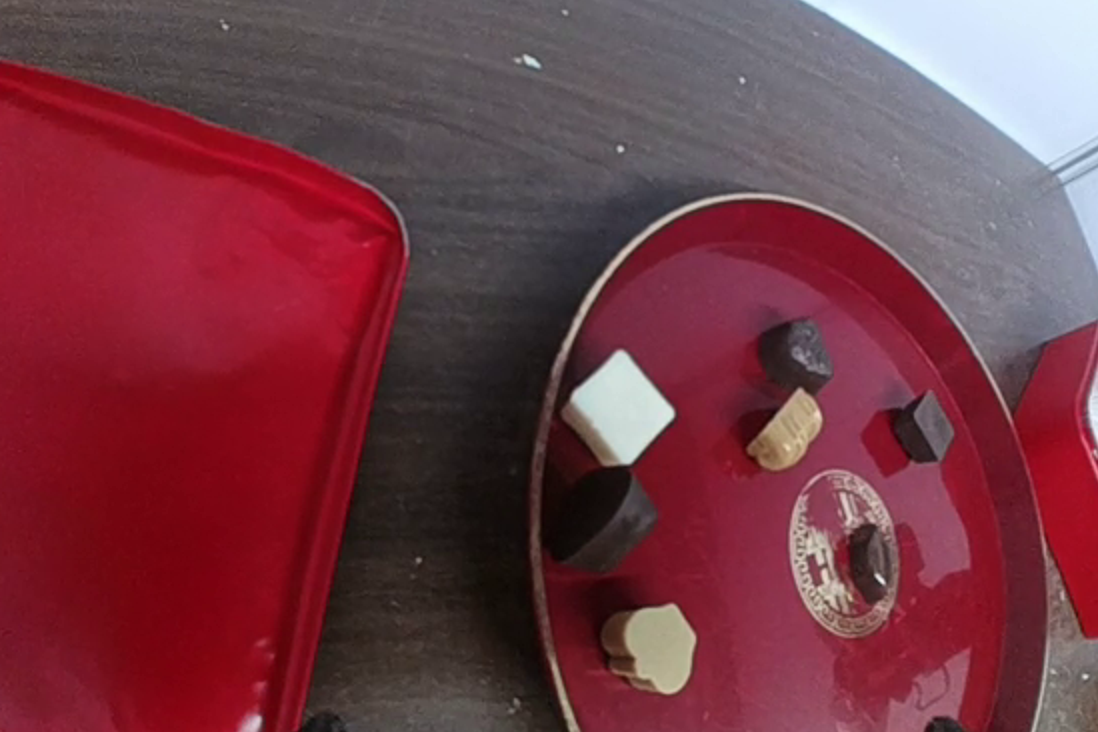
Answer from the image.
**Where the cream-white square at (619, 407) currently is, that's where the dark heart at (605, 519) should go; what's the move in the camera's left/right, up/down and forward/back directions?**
0.3 cm right, then 3.0 cm up, then 2.5 cm forward.

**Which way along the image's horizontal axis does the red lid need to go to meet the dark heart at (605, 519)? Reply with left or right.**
Right.

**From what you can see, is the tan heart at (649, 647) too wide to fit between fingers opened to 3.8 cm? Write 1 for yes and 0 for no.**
0

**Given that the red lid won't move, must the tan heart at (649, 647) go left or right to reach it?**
Left.

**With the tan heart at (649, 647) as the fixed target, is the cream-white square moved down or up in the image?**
Down.

